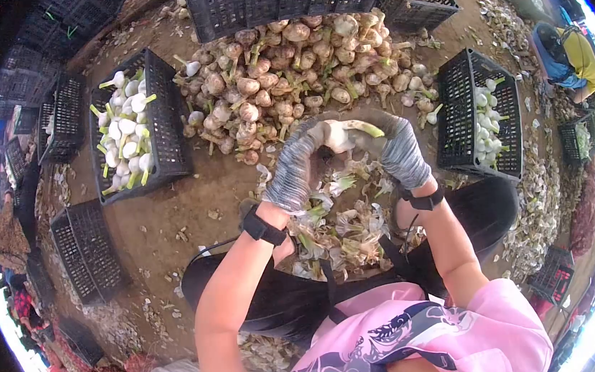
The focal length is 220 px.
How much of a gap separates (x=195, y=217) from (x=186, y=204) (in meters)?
0.059

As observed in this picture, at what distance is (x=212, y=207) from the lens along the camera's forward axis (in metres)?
0.746

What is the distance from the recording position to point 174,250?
0.754 meters

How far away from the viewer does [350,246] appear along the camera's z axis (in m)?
0.671

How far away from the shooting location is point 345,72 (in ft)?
1.968

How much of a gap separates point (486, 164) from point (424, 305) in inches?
29.82

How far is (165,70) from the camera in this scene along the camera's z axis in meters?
0.644

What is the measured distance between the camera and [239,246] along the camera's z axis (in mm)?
269

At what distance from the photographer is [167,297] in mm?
794

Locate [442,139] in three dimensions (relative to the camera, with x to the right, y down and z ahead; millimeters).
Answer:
(546, -186, 694)

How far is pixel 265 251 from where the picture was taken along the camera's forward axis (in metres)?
0.287

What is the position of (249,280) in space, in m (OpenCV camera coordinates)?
(-0.066, 0.127, 0.276)

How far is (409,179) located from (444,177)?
59.3 centimetres

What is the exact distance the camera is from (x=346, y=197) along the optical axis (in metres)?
0.737

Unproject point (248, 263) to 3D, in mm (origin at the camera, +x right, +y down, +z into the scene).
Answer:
(-65, 100, 271)
